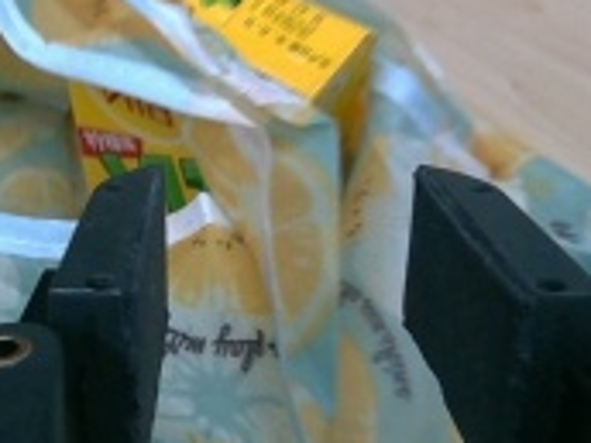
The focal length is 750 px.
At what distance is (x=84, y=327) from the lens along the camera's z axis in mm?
72

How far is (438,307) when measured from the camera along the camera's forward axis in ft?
0.31

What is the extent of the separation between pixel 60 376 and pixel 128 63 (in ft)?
0.39

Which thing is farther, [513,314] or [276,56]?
[276,56]

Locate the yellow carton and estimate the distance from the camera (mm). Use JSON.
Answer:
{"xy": [255, 15], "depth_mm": 164}

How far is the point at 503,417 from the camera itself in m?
0.08

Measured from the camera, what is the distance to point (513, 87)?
31.6 centimetres

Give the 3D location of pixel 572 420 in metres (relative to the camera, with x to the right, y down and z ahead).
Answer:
(0.027, 0.019, 0.077)

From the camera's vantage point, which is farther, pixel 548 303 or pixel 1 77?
pixel 1 77

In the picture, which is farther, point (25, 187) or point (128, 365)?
point (25, 187)

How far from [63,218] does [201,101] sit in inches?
3.98

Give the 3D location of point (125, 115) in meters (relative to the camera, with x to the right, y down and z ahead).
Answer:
(-0.042, -0.026, 0.179)

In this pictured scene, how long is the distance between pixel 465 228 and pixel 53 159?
0.617 feet

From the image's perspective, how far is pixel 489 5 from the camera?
345 mm

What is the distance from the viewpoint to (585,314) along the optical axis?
7.4cm

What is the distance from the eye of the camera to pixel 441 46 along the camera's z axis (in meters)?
0.33

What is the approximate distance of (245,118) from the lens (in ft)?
0.52

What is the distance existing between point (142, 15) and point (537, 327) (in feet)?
0.40
